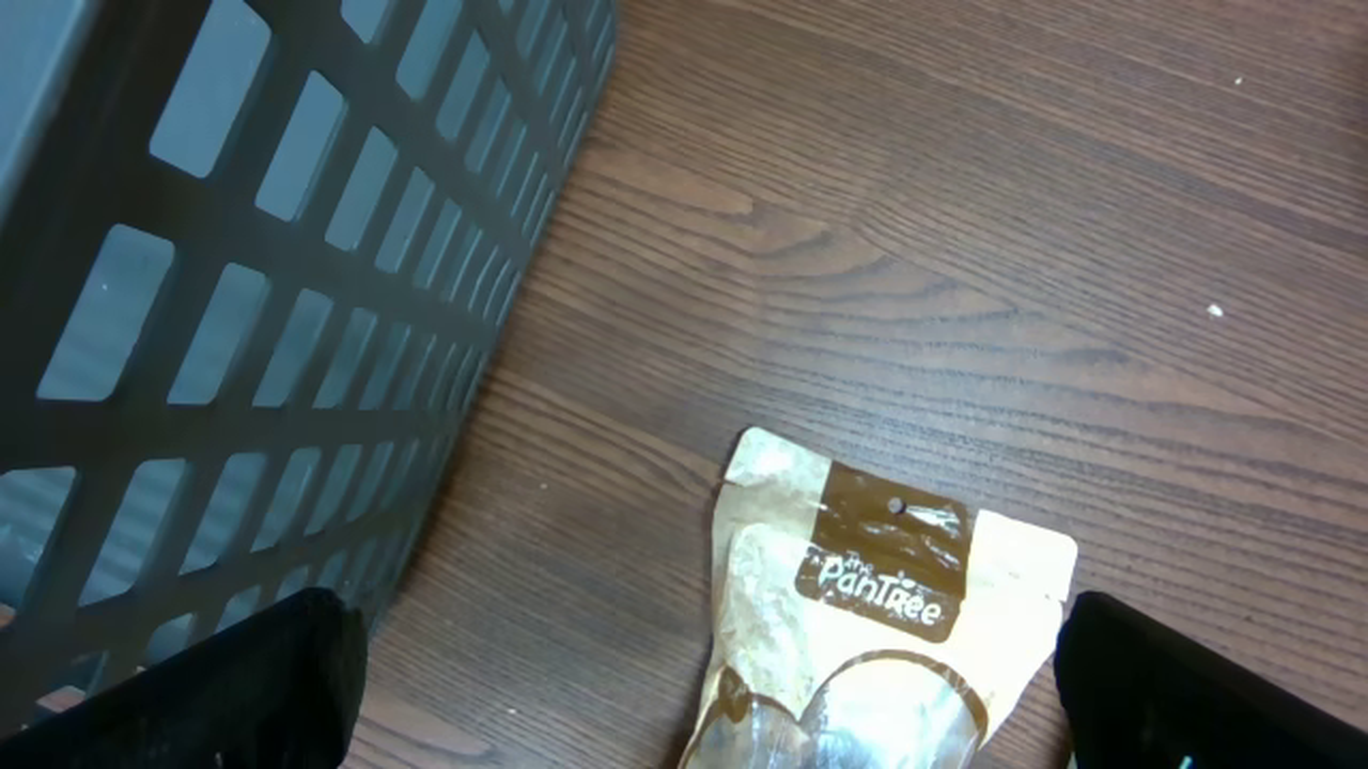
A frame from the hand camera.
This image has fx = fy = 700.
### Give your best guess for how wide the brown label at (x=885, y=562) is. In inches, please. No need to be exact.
3 inches

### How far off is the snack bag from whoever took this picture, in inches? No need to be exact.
12 inches

